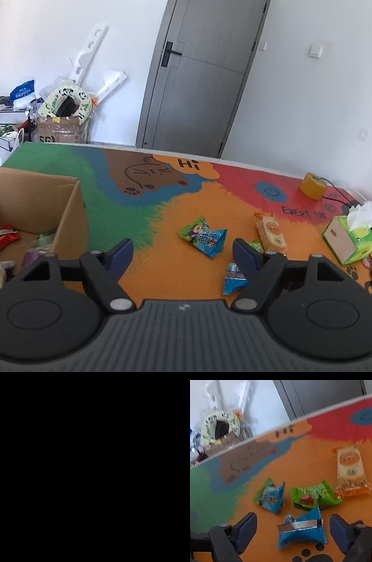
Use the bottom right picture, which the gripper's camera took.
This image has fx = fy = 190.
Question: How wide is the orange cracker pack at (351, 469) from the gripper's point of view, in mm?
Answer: 38

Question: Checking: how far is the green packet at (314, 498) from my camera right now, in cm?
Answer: 23.8

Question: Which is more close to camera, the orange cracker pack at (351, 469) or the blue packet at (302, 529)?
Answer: blue packet

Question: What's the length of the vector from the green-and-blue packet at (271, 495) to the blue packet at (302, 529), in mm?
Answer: 88

